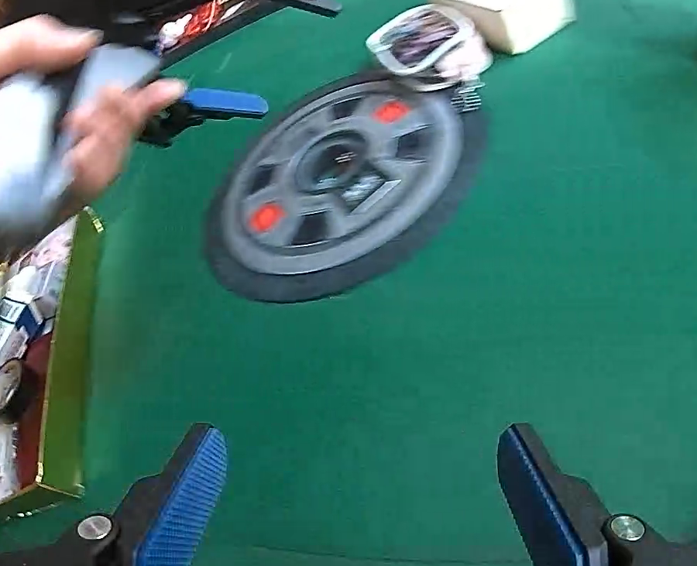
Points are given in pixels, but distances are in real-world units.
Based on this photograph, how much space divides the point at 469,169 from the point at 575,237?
0.086m

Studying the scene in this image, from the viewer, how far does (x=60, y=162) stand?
0.128 meters

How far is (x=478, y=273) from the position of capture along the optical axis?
249 mm

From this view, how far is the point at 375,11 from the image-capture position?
0.481 m

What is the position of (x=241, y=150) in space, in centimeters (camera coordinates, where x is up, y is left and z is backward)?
(12.5, 10.1, -43.2)

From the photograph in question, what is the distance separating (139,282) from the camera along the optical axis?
0.397m

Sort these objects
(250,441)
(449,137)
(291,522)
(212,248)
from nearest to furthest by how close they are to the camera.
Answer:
(291,522) → (250,441) → (449,137) → (212,248)

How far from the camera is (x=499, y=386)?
0.694 ft

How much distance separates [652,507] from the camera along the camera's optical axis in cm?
15.0

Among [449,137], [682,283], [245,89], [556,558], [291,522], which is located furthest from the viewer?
[245,89]

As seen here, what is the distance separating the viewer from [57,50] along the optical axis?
0.127 metres

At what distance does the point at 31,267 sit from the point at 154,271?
7.23 inches

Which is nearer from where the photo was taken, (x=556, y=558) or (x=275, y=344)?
(x=556, y=558)

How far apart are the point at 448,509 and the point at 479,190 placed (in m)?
0.183

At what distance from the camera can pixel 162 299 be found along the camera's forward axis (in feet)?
1.208

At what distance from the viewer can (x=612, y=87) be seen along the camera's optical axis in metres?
0.274

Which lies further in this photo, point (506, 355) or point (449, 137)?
point (449, 137)

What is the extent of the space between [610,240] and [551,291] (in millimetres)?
44

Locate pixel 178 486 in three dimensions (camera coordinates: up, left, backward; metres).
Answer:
(-0.041, 0.035, -0.088)

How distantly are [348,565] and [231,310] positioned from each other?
18.7 cm

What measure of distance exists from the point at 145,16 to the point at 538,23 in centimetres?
28.9

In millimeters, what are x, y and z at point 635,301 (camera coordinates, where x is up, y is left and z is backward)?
(-7, -136, -198)

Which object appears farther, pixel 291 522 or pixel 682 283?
pixel 291 522
